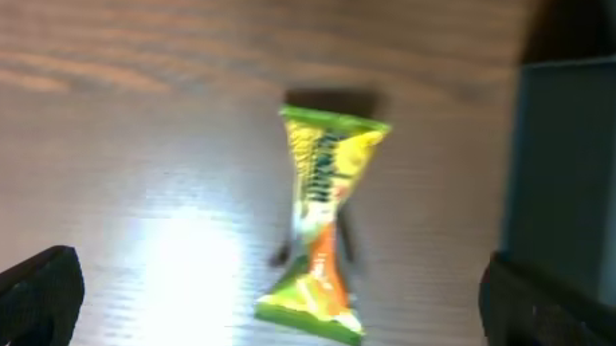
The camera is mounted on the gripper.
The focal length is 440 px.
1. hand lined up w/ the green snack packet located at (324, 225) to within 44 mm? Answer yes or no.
no
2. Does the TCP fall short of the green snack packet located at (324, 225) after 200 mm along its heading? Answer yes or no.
no
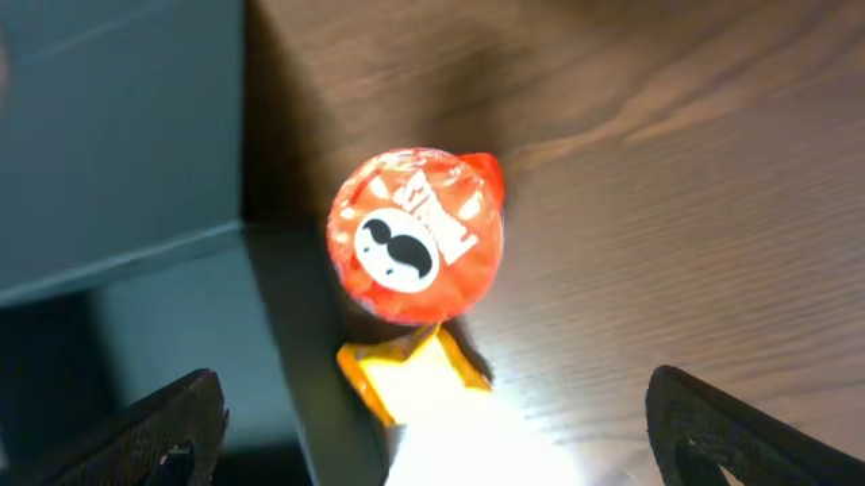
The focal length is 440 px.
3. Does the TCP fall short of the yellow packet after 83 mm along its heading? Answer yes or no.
yes
